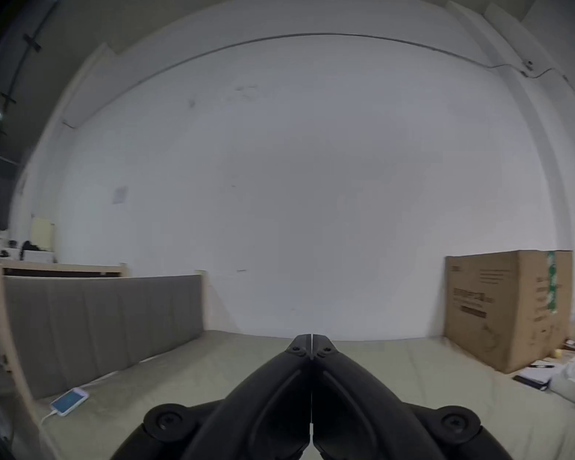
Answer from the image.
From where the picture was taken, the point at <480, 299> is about 63.8cm away.
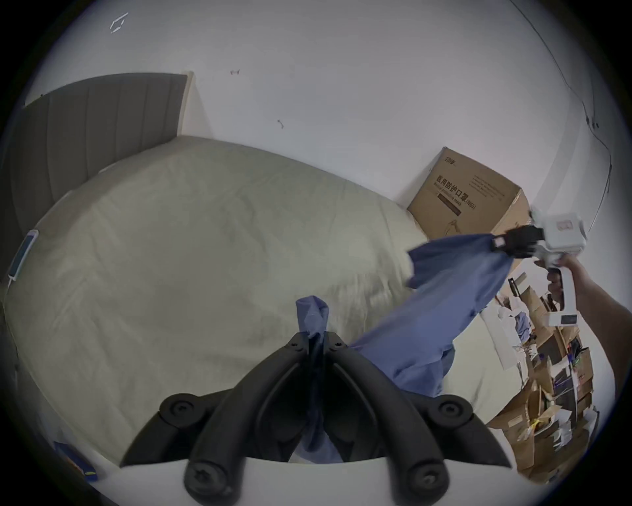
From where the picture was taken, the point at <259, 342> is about 22.8cm away.
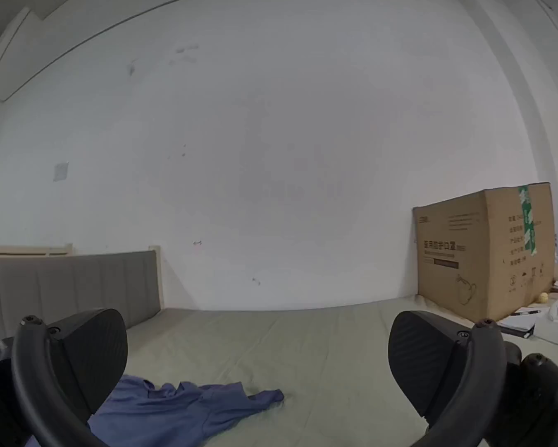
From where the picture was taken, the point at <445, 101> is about 124.3cm away.
